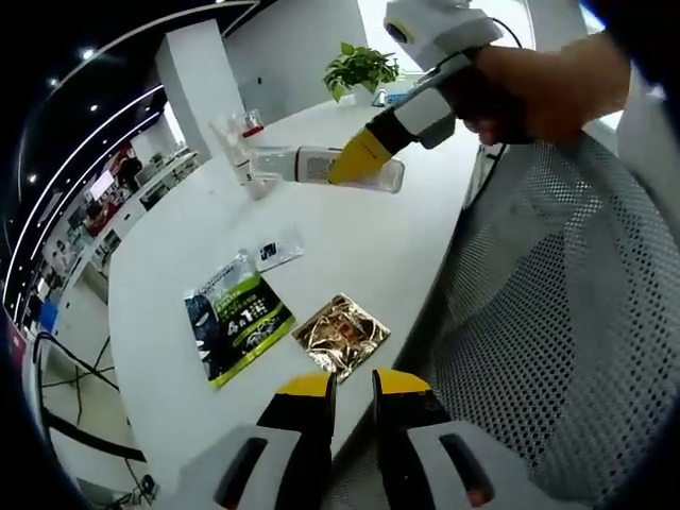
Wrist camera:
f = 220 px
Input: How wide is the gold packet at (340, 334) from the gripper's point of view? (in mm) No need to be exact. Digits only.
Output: 62
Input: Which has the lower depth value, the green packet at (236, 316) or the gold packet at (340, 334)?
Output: gold packet
